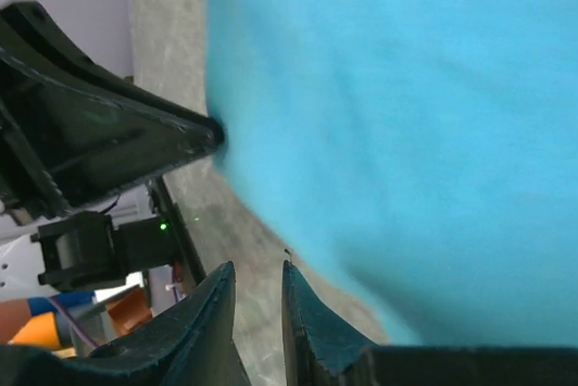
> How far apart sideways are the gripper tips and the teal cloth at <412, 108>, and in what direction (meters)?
Right 0.050 meters
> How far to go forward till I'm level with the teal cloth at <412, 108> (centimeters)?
3.6 centimeters
